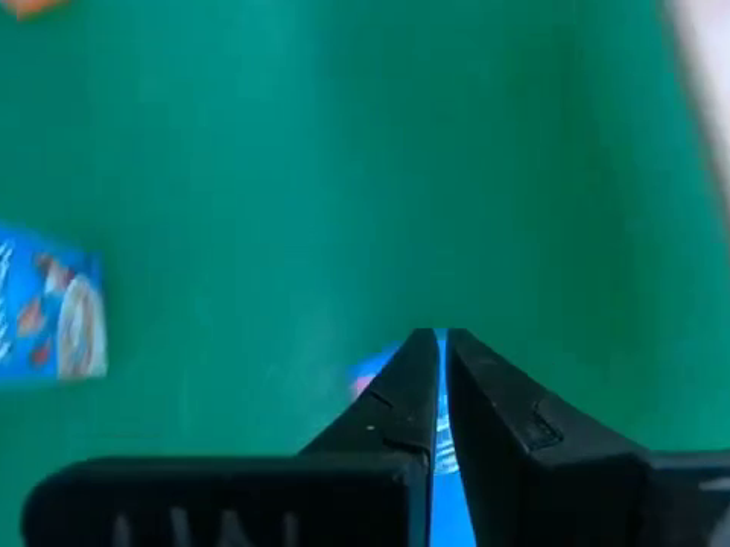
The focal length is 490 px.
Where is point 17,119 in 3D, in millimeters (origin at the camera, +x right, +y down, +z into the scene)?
(-232, -104, 348)

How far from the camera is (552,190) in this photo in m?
0.306

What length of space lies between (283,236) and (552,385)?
0.613ft

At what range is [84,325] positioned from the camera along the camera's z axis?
29.0 centimetres

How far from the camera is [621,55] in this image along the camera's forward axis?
0.319 meters

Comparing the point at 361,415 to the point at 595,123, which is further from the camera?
the point at 595,123

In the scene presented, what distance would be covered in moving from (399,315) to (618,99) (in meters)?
0.204

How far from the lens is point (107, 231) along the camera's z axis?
327 mm

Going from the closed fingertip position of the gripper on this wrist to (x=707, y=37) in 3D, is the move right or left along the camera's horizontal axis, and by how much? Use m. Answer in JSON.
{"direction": "right", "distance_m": 0.101}

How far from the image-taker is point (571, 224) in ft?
0.989

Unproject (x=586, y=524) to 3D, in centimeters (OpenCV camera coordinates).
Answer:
(2.1, 2.4, 4.5)

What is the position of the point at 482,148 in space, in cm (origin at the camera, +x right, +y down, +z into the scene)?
(7.7, -8.1, 31.5)

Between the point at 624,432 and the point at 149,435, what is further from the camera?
the point at 149,435

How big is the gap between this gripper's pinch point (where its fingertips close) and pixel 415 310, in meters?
0.192

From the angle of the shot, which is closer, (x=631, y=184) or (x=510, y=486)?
(x=510, y=486)

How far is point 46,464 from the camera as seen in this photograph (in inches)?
11.92

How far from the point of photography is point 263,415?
0.297 m

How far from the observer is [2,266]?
0.785 ft

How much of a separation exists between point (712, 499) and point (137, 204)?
1.135 ft

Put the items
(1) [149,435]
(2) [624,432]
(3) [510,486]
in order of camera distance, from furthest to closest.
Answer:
(1) [149,435] → (2) [624,432] → (3) [510,486]

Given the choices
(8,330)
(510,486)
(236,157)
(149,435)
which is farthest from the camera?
(236,157)

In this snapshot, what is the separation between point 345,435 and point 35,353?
243mm

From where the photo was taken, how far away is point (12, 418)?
1.016 feet

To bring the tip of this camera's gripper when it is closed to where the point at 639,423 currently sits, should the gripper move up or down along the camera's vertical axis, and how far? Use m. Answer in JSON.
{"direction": "down", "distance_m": 0.069}

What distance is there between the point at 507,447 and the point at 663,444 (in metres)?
0.268

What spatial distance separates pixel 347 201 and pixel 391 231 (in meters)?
0.034

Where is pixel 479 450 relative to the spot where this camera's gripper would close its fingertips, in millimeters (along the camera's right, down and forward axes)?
(0, 11, -28)
